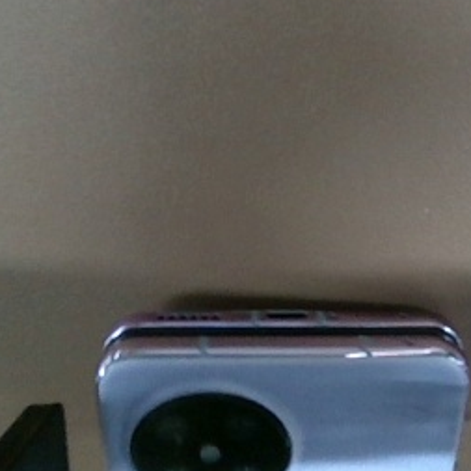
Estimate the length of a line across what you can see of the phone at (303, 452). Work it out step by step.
Physical span ≈ 7.1 cm
Edges: (107, 452), (455, 452)
Span in the image = 455 - 107 = 348 px
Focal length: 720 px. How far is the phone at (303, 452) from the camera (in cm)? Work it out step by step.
Depth = focal length · physical span / span in the image = 720 · 7.1 / 348 = 14.7 cm
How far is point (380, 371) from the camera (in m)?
0.140
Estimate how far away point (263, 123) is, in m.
0.136
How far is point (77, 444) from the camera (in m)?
0.175
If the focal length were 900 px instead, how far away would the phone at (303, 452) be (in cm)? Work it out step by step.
Depth = focal length · physical span / span in the image = 900 · 7.1 / 348 = 18.4 cm
